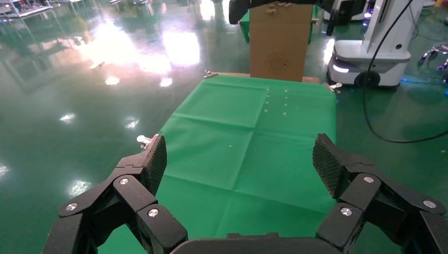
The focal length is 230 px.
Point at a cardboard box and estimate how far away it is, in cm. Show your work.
Pixel: (279, 28)
Edges: (250, 38), (307, 43)
Span in pixels = sqrt((307 - 250)^2 + (43 - 38)^2) = 57 px
True span: about 36.5 cm
Distance = focal length * true span / span in pixels = 230 * 36.5 / 57 = 147.3 cm
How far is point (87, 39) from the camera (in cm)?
328.8
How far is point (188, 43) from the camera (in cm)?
308.7
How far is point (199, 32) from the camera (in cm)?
338.2
